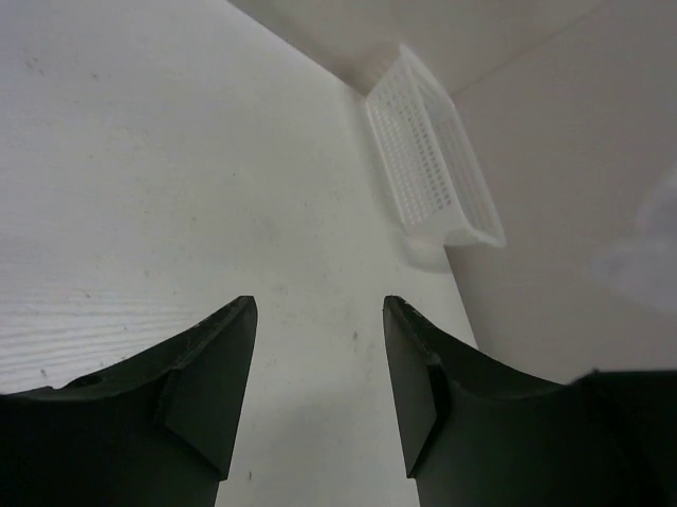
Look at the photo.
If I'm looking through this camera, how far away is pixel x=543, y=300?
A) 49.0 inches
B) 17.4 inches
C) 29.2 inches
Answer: C
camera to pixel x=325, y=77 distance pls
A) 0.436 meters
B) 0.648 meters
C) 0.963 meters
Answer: B
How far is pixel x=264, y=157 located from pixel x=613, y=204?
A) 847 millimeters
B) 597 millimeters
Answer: B
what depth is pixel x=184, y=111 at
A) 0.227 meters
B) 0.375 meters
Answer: B
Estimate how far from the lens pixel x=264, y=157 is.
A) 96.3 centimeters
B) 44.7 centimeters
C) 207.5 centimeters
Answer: B
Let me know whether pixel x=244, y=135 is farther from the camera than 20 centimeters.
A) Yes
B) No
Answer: A
